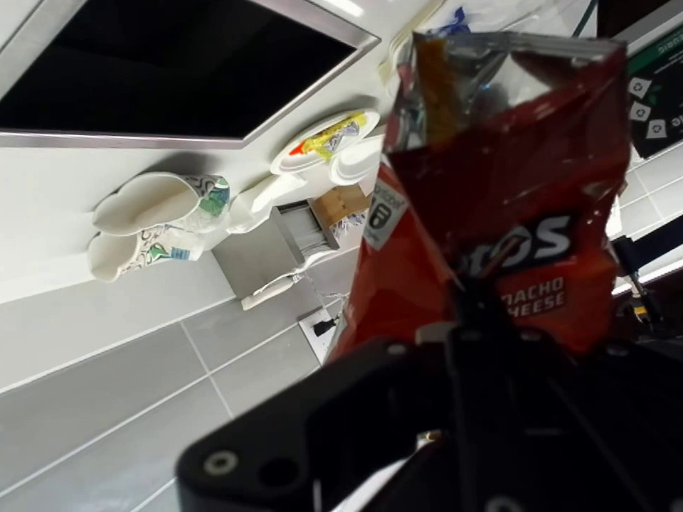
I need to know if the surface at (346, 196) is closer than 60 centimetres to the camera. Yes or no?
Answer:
No
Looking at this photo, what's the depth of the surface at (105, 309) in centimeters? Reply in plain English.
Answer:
About 76.3 centimetres.
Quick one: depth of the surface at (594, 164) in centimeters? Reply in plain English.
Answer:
That's 13.8 centimetres.
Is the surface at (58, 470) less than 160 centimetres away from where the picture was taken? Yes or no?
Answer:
Yes
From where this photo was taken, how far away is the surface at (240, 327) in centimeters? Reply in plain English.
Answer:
I'd say 96.9 centimetres.
